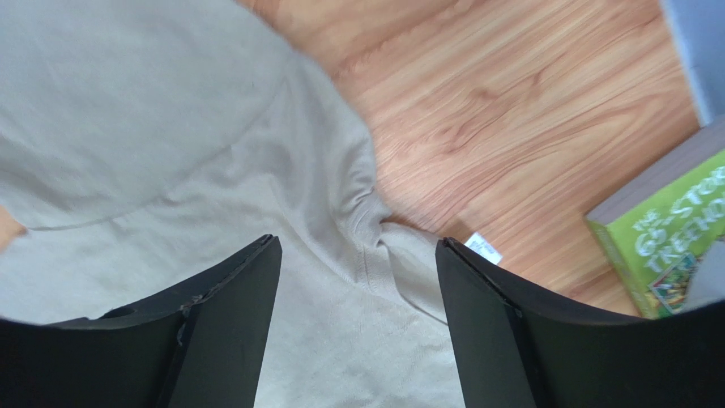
Should the gripper translate right or left in the image frame to increase separation from the bunched collar located at column 374, row 225?
Answer:
left
Which direction, right or left, would a robot push the bunched collar located at column 374, row 225 to get it to the green book located at column 672, row 247?
Answer:
right
